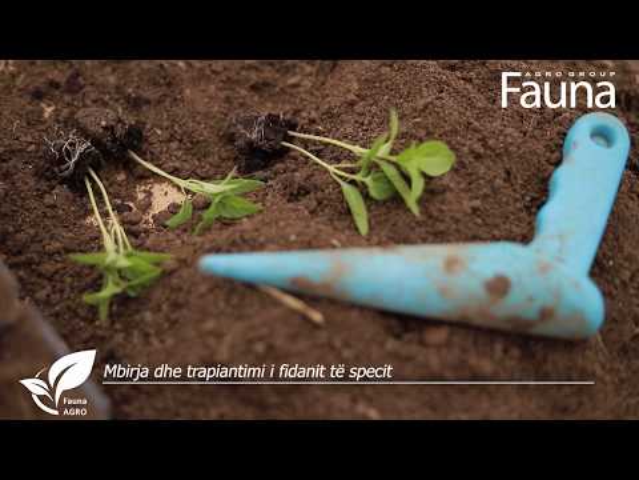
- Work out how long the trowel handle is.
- 9.6 centimetres.
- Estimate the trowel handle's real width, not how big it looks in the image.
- 4.2 centimetres.
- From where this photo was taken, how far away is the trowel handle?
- 65.8 centimetres.
